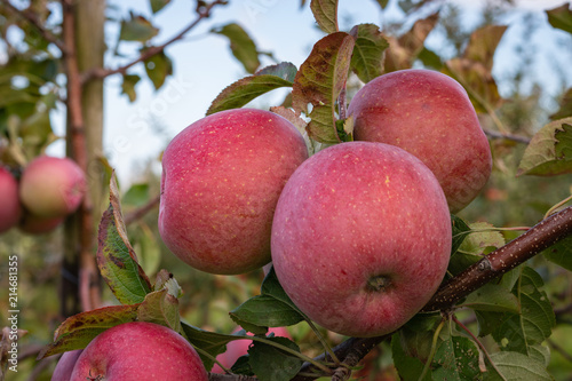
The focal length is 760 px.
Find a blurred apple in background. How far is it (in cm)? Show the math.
Location: (427, 127)
Endpoints: (370, 81), (487, 179)
Size in the image = √((487 - 370)² + (179 - 81)²) = 153 px
Real size ≈ 7.2 cm
Depth = focal length · real size / size in the image = 760 · 7.2 / 153 = 35.8 cm
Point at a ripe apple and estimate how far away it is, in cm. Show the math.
Location: (362, 238)
Endpoints: (350, 334), (371, 142)
Size in the image = √((371 - 350)² + (334 - 142)²) = 193 px
Real size ≈ 8.0 cm
Depth = focal length · real size / size in the image = 760 · 8.0 / 193 = 31.5 cm
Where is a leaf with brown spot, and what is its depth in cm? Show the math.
Location: (119, 255)
Endpoints: (112, 175), (130, 303)
Size in the image = √((130 - 112)² + (303 - 175)²) = 129 px
Real size ≈ 6.1 cm
Depth = focal length · real size / size in the image = 760 · 6.1 / 129 = 35.9 cm
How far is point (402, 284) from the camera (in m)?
0.316
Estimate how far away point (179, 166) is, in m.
0.360
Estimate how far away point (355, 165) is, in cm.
32.1
